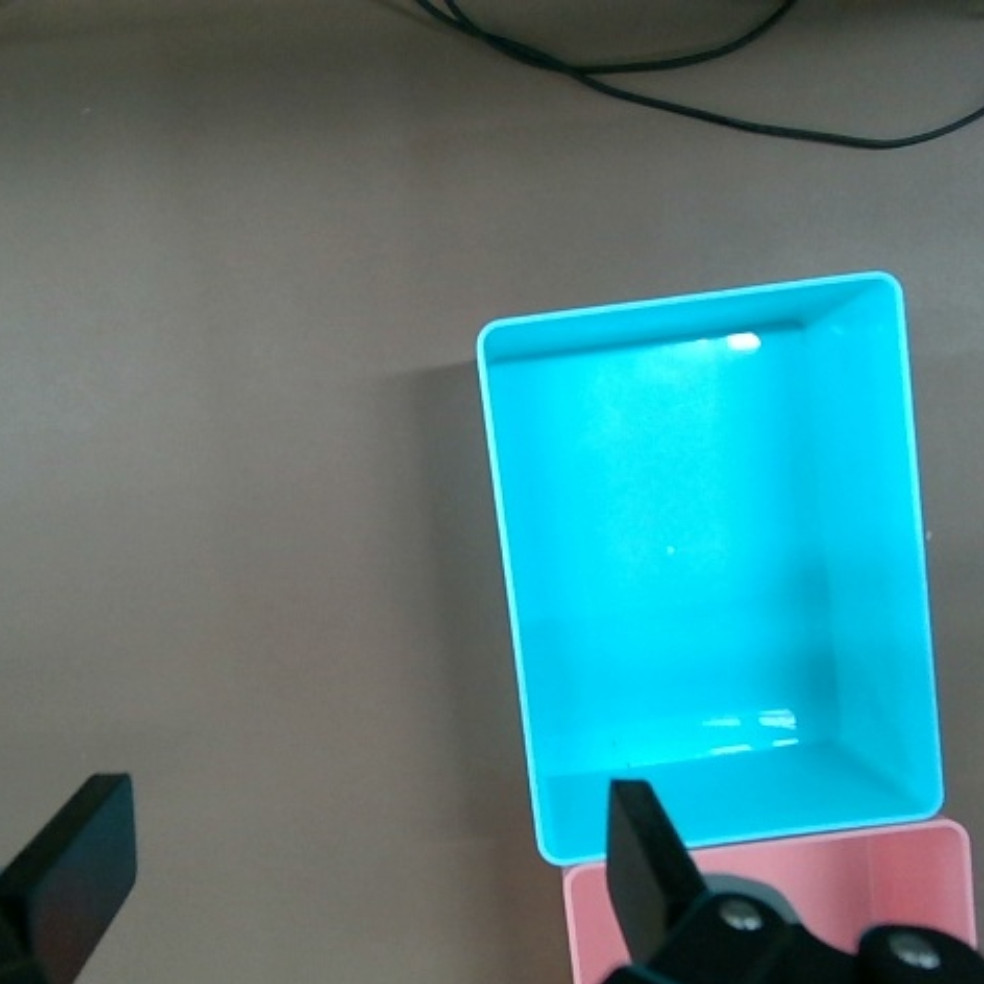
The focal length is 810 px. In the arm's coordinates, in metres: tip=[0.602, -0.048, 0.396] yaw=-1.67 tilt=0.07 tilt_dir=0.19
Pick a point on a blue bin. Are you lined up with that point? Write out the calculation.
Blue bin: at (707, 474)
Where the gripper would land: (424, 564)
Gap right in the picture ~ 0.197 m
Gap up in the picture ~ 0.060 m
Picture right, in the arm's axes = (cos(yaw), sin(yaw)) = (cos(-1.67), sin(-1.67)) = (-0.099, -0.995)
Picture up, in the arm's axes = (-sin(yaw), cos(yaw)) = (0.995, -0.099)
Move = gap right * picture right + gap up * picture up = 0.197 * (-0.099, -0.995) + 0.060 * (0.995, -0.099) = (0.040, -0.202) m
Goal = tip + move = (0.602, -0.048) + (0.040, -0.202) = (0.642, -0.250) m
Length of the move = sqrt(0.040**2 + (-0.202)**2) = 0.206 m
Lined up (within 0.02 m)? 0.206 >= 0.02, so no
